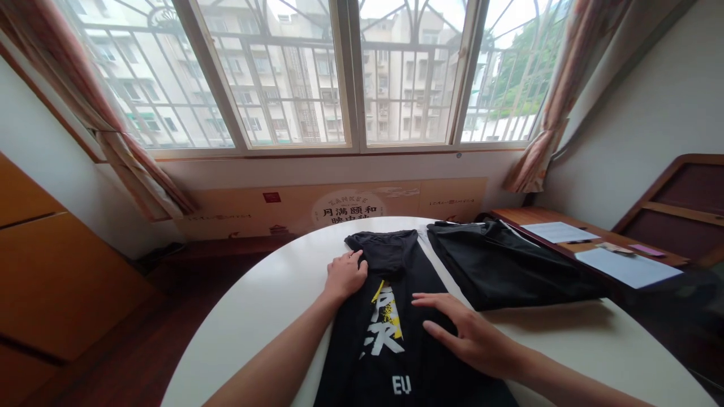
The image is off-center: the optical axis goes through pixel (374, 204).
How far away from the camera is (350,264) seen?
415 mm

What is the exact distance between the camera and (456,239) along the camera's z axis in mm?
492

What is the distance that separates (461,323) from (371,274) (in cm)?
21.5

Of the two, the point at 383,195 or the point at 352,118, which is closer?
the point at 352,118

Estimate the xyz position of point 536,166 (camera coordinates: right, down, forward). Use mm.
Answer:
(1232, -381, 1378)

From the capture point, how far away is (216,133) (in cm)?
147.5

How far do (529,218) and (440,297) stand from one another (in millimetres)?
1392

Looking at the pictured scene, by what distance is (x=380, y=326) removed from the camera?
31.4cm

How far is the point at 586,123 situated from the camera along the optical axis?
115.7 centimetres

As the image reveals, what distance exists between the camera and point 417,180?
1472 millimetres

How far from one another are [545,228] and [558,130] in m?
0.906

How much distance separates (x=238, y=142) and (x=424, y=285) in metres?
1.383

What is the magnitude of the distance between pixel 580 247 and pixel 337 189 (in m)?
1.473

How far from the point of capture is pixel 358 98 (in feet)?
3.594

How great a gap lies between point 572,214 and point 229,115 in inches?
94.81

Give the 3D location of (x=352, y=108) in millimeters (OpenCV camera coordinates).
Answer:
(-139, -794, 1126)

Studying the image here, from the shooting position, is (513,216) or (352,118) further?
(513,216)

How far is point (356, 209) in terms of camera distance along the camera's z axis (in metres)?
1.467

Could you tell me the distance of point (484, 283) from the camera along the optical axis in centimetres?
36.1

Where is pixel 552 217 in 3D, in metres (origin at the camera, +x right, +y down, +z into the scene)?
(1.315, 0.130, 1.334)
